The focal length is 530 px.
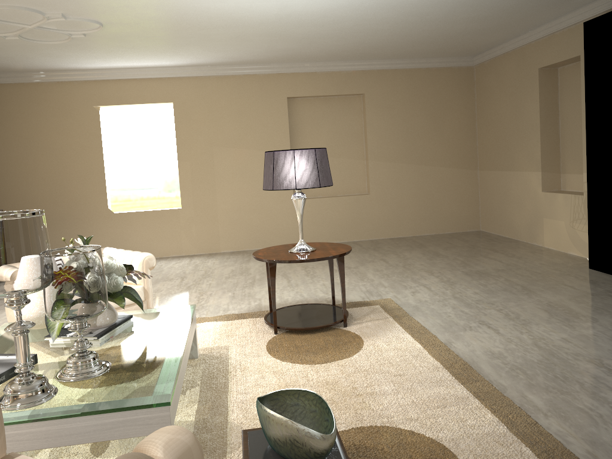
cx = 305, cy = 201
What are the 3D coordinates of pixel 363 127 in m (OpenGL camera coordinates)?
(0.78, 0.99, -7.15)

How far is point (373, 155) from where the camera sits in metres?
7.04

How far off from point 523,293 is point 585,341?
107cm

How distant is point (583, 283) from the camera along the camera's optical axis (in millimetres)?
4212

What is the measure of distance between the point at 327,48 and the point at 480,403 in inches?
179

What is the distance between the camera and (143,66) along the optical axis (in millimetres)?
6397

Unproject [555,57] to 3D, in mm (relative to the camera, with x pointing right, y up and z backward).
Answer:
(2542, 1461, -5391)

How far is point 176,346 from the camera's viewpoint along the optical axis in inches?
243

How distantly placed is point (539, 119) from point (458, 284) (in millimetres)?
2423

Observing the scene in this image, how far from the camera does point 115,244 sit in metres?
6.66

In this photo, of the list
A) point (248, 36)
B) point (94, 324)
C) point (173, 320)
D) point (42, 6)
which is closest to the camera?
point (94, 324)

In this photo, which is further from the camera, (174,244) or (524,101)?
(174,244)

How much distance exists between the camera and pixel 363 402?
238 centimetres

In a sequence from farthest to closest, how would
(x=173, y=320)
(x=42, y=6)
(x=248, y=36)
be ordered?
1. (x=173, y=320)
2. (x=248, y=36)
3. (x=42, y=6)

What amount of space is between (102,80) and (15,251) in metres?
5.22

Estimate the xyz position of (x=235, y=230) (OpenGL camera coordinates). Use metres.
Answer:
(-0.91, -0.38, -6.86)

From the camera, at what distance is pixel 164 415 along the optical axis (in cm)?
184

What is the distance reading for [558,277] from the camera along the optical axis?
14.6 feet

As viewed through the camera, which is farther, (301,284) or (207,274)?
(207,274)

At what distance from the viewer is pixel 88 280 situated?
206cm

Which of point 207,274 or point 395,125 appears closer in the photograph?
point 207,274

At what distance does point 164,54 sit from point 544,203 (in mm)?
4469

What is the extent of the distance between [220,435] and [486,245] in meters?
4.67
